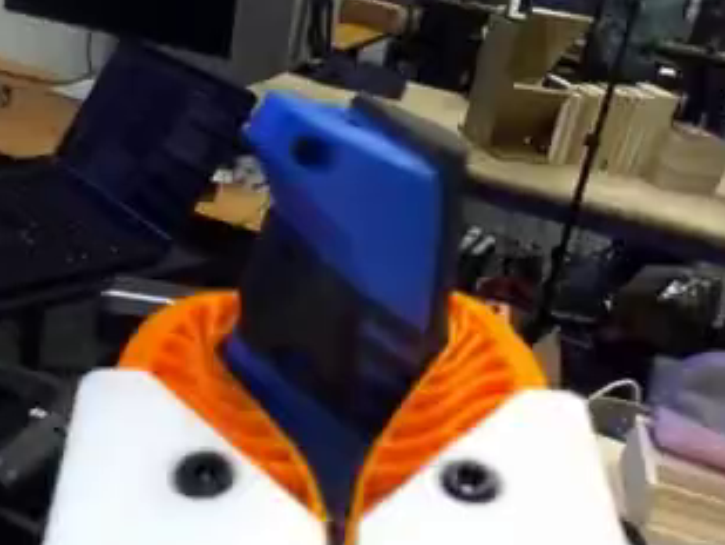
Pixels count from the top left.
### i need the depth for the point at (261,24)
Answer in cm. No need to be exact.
297

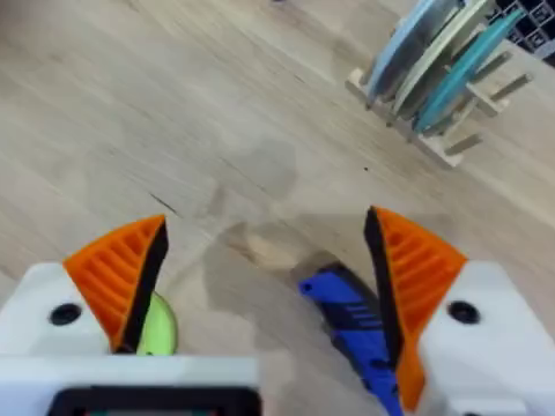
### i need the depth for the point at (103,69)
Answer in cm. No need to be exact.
40

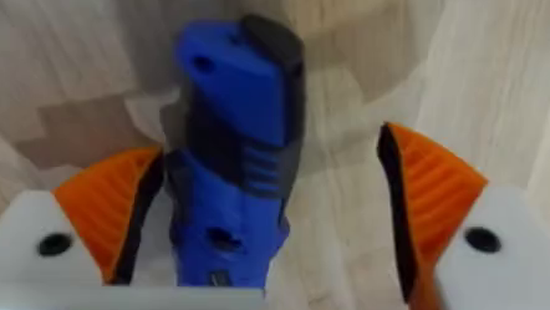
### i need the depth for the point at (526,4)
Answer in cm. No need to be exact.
20

